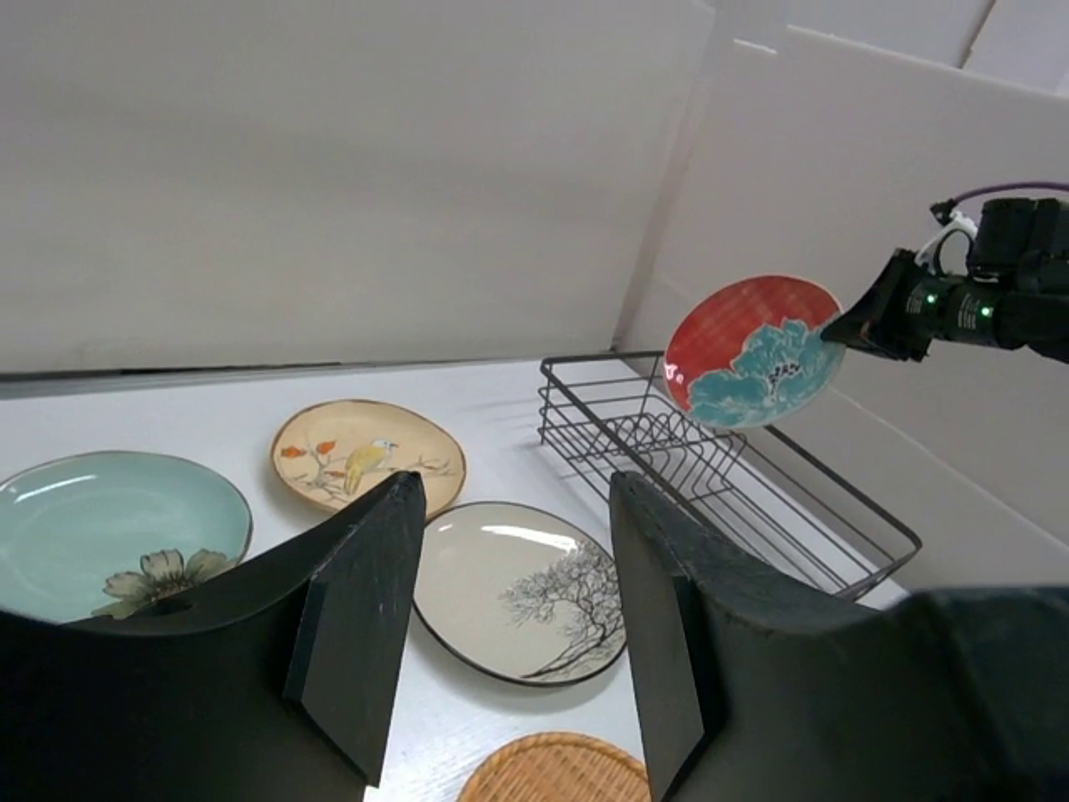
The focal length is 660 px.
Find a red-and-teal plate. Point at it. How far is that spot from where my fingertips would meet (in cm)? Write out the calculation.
Where the fingertips would meet: at (513, 481), depth ≈ 14.9 cm
Red-and-teal plate: at (747, 358), depth ≈ 74.3 cm
Ahead = object depth − fingertip depth = 74.3 − 14.9 = 59.4 cm
Right of the fingertips ≈ 24.3 cm
Down from the fingertips ≈ -7.6 cm
Total distance = √(ahead² + right² + down²) = √(59.4² + 24.3² + (-7.6)²) = 64.6 cm
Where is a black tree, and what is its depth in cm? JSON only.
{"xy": [577, 588], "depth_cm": 62.2}
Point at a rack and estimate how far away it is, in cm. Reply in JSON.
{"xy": [755, 485], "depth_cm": 91.7}
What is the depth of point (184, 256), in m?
0.681
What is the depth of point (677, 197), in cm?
105.4
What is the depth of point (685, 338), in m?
0.797
